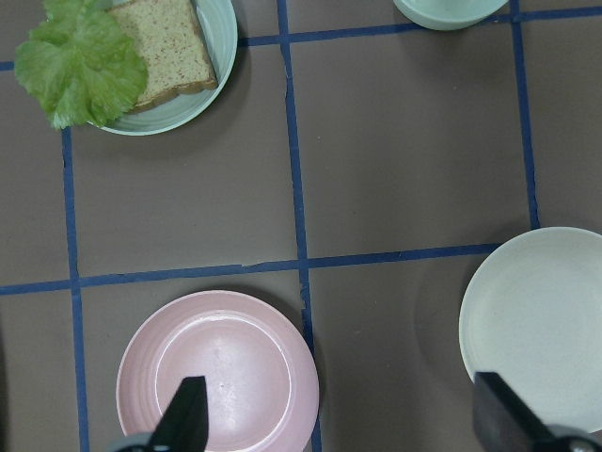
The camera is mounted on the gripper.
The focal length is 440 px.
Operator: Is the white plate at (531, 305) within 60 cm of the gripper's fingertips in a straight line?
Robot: Yes
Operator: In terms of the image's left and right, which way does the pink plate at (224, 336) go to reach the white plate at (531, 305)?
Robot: Right
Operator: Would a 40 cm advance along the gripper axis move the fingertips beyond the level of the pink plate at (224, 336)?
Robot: Yes
